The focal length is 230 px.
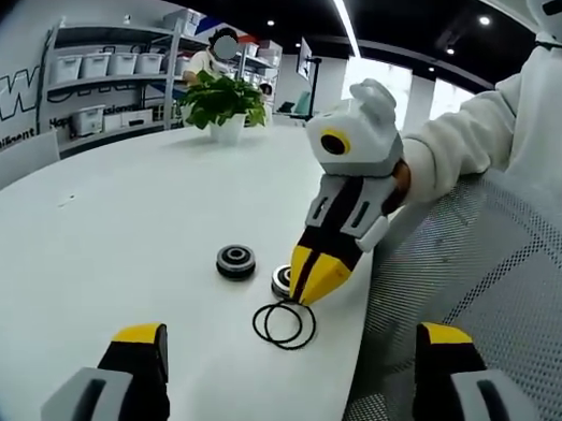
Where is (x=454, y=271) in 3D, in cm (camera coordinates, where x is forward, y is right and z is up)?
(17.4, 17.4, -5.9)

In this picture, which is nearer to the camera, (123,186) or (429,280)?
(429,280)

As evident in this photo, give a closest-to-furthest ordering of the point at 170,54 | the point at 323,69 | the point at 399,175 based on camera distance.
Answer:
1. the point at 399,175
2. the point at 170,54
3. the point at 323,69

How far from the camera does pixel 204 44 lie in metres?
2.325

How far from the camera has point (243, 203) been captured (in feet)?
1.320

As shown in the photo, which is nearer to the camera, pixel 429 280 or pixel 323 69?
pixel 429 280

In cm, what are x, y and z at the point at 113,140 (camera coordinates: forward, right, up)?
(197.0, -191.4, 82.1)

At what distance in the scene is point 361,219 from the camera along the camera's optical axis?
176mm

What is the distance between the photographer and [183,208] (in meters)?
0.360

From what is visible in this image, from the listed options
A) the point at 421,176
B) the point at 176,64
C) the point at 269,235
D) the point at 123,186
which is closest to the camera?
the point at 421,176

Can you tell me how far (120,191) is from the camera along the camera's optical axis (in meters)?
0.402

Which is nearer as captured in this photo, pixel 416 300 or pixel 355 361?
pixel 355 361

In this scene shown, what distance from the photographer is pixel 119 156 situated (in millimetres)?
671

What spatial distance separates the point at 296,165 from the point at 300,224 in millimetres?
352

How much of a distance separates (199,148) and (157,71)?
1.951m

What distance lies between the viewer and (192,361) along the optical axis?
0.458 ft

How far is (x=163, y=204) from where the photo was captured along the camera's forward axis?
368 millimetres

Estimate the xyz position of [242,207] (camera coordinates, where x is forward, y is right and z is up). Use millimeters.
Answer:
(385, -66, 5)

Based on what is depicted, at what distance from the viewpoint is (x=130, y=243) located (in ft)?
0.851

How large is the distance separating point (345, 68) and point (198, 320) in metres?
6.079

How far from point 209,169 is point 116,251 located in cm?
36.3

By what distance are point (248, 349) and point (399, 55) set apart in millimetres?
6025

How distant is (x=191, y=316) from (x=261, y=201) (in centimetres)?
26.7
